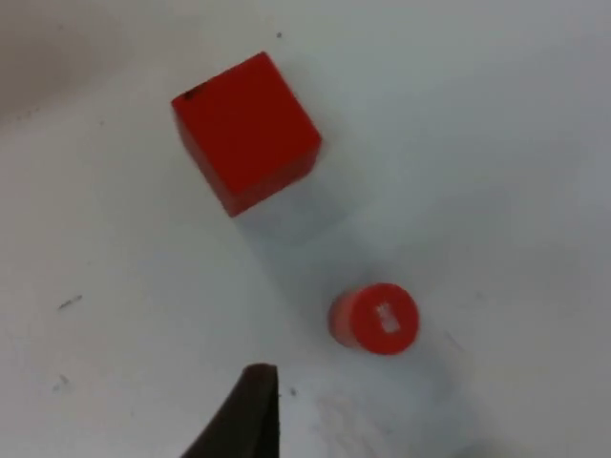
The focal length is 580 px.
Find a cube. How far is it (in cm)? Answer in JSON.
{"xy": [245, 132], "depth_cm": 24.4}
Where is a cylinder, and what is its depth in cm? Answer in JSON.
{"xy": [375, 318], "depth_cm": 22.9}
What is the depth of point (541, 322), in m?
0.300
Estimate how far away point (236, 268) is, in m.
0.285
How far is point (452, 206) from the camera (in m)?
0.305
